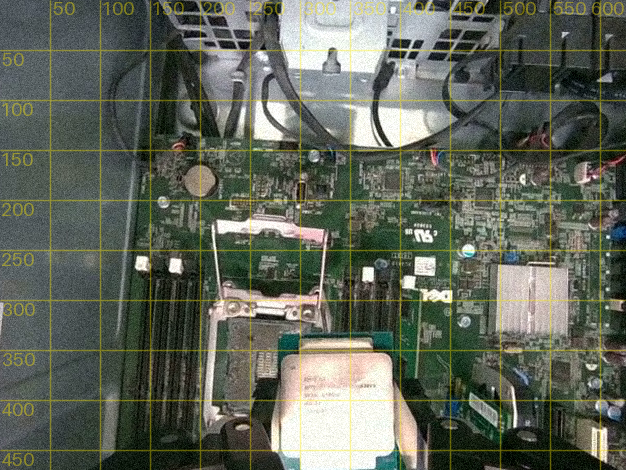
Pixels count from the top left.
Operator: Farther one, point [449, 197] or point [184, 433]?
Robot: point [449, 197]
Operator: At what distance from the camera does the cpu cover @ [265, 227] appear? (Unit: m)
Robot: 0.253
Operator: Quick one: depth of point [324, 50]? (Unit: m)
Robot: 0.184
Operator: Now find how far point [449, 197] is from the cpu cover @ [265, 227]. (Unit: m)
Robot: 0.118
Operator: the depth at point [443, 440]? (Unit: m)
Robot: 0.100
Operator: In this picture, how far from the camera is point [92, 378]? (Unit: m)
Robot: 0.226
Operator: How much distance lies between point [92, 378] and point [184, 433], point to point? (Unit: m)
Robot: 0.152
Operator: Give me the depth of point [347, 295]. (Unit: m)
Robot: 0.252
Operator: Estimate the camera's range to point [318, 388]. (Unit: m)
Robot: 0.154
